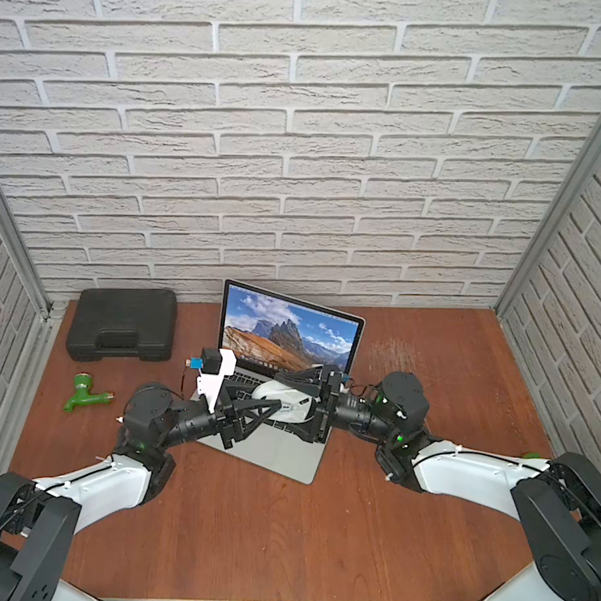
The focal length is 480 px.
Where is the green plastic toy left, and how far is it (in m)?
(83, 395), 1.043 m
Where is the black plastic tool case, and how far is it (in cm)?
(106, 318), 113.1 cm
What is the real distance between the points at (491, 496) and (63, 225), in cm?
98.8
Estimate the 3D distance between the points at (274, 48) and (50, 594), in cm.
85.5
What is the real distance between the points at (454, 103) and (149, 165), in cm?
59.1
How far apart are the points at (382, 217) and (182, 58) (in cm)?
52.4
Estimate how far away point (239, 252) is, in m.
1.14
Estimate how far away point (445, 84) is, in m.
0.85
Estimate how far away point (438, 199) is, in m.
1.03
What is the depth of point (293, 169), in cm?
98.0
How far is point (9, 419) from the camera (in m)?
1.07
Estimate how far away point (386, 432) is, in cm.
72.4
